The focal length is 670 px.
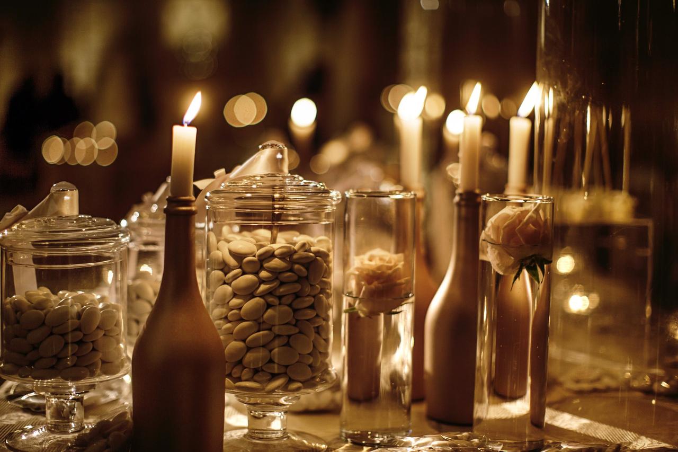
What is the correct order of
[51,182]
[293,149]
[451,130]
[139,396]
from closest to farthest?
[139,396] → [51,182] → [451,130] → [293,149]

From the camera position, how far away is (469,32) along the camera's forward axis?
8.16ft

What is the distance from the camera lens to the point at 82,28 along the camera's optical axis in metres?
2.45

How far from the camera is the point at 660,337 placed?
79 centimetres

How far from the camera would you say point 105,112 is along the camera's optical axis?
3.00m

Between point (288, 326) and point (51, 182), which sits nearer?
point (288, 326)

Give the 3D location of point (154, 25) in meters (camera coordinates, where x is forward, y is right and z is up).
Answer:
(3.03, -0.83, 0.90)

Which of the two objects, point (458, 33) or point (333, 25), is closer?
point (458, 33)

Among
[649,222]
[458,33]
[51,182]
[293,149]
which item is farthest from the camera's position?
[293,149]

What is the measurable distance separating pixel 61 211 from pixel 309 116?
140 cm

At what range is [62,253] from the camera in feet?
2.31

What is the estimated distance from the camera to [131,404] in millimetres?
868

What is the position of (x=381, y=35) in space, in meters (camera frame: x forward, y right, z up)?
(3.15, 0.20, 0.89)

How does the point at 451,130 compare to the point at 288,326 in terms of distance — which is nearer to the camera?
the point at 288,326

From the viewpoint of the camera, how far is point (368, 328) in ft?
2.53

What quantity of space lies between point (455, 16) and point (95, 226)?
208 cm

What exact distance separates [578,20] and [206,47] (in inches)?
104

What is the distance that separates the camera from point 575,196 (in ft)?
2.76

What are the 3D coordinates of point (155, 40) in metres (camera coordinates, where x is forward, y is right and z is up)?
(3.01, -0.82, 0.83)

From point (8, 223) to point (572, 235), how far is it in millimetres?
660

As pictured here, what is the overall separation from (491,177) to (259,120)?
6.34ft

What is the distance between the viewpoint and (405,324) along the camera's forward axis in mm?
777

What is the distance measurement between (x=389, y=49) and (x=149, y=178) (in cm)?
125
